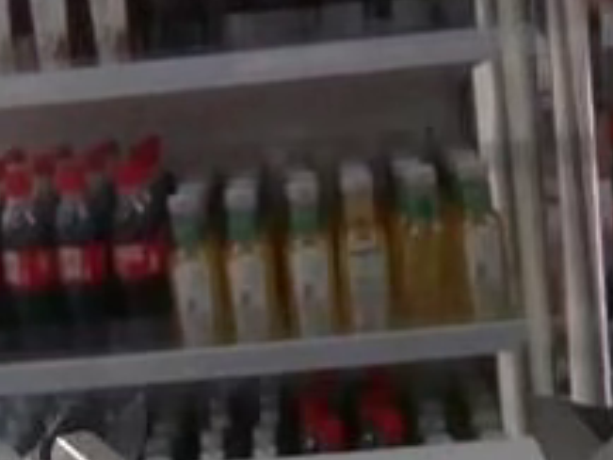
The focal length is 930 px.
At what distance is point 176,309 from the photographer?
1.179 m

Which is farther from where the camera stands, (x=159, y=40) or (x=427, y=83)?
(x=427, y=83)

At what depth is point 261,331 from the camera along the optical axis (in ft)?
3.852

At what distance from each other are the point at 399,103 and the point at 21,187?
61.0 centimetres

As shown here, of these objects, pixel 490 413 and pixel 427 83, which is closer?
pixel 490 413

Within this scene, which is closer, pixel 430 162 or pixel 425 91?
pixel 430 162

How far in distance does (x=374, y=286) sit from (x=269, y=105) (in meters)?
0.427

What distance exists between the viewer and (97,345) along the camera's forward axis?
1.184 meters

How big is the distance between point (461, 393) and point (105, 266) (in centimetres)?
54.4

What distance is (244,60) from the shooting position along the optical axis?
1.114m

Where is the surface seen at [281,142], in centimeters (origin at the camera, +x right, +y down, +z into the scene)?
(-4.1, -14.0, 146.7)

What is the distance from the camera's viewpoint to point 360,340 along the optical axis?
3.773ft

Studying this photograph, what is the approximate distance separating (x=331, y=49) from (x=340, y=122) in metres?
0.368

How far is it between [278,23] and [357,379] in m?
0.517

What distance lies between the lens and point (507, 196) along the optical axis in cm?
116.9

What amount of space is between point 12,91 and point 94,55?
113 millimetres

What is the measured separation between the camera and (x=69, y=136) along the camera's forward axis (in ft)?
4.832

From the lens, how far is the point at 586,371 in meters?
1.063

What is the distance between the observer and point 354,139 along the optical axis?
144.1 centimetres

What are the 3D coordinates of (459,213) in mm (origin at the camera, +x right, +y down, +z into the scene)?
(191, -23, 1173)

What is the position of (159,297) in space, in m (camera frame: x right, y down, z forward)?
(-0.186, 0.084, 1.178)
